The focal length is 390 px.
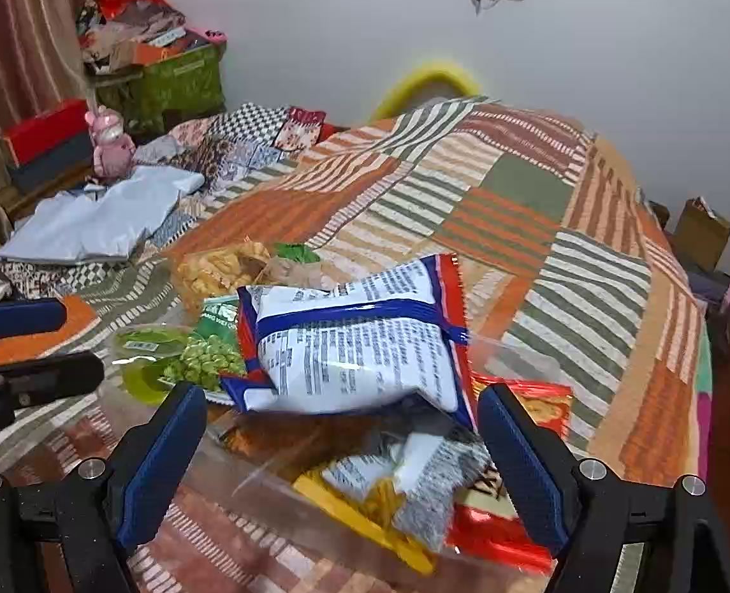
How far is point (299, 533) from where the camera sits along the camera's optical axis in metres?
0.185

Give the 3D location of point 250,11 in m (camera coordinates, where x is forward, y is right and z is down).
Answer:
(1.298, -0.463, -1.207)

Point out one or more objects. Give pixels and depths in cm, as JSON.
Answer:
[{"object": "white-and-blue crinkly snack bag", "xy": [357, 340], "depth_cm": 14.5}]

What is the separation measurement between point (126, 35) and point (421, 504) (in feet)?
6.526

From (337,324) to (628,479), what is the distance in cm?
25.8

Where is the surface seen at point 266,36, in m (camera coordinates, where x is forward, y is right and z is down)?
(1.366, -0.398, -1.095)

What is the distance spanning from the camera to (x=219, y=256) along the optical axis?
0.834 ft

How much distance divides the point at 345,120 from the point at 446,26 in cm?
58.8

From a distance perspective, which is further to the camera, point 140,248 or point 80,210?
point 80,210

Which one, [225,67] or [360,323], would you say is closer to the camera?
[360,323]

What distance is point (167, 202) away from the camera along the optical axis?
732 millimetres

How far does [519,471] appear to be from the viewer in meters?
0.082

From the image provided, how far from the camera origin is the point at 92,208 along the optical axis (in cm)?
69.3

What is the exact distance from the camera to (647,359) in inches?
12.24

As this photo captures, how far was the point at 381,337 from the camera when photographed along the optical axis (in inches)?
5.78

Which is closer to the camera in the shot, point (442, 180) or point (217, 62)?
point (442, 180)

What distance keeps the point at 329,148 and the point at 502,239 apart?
0.336 metres

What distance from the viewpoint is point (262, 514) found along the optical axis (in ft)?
0.607
